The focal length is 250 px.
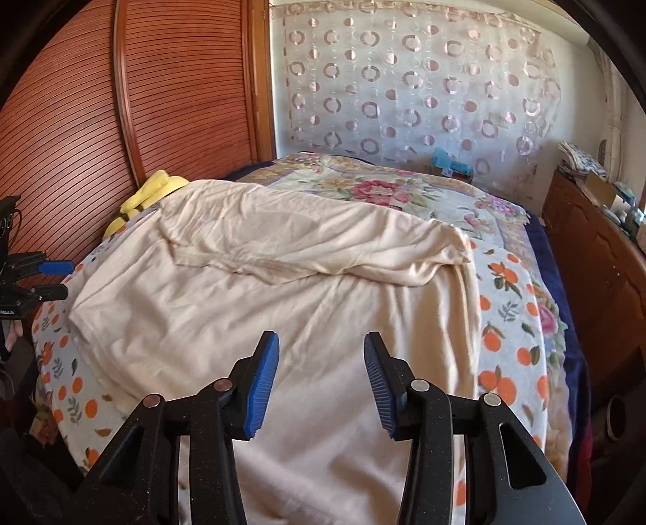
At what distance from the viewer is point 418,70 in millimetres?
1262

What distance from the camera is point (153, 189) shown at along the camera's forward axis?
2.072ft

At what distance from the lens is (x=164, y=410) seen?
62 millimetres

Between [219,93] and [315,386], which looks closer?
[315,386]

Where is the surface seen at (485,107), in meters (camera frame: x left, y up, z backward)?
(-1.216, 1.233, -1.220)

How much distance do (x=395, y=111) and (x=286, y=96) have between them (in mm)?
967

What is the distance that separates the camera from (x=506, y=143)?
1302 millimetres

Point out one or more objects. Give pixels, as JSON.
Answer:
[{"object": "cream garment", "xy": [282, 306]}]

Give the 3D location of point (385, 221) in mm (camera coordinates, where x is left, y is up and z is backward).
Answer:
(-80, 66, -294)

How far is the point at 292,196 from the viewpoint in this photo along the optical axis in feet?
1.13

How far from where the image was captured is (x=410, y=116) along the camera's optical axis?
1557 mm

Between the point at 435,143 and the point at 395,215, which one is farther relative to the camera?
the point at 435,143

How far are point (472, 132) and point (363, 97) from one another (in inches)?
35.09

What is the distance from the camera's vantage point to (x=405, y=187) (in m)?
1.15

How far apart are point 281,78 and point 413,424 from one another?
2.43 m

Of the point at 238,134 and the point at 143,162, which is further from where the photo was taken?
the point at 238,134

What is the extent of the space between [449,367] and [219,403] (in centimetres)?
16.0

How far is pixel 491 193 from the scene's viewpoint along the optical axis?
1591 millimetres
